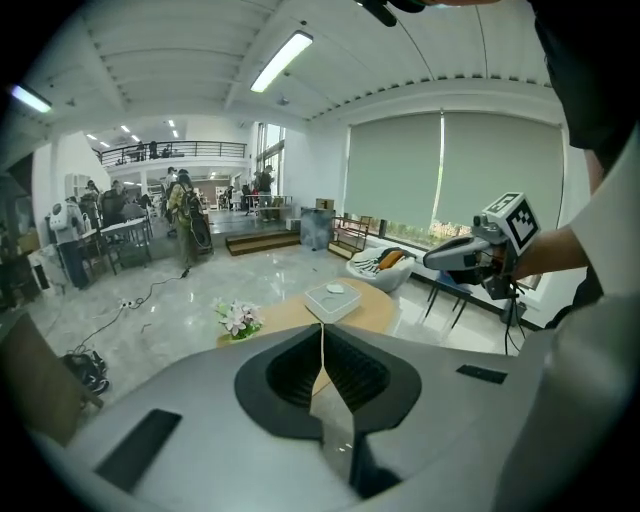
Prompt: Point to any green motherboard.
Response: No green motherboard in view, so I can't say.

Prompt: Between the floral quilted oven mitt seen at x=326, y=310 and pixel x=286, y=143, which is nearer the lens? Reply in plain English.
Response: I can't find the floral quilted oven mitt in this picture.

Prompt: Give a pixel on any table, and its distance along the optical axis in meters.
Response: x=291, y=318, 0.74 metres

Prompt: From the camera, how far is pixel x=401, y=131? Reply in plain English.
Response: Pixel x=401, y=131 sits about 1.89 metres away.

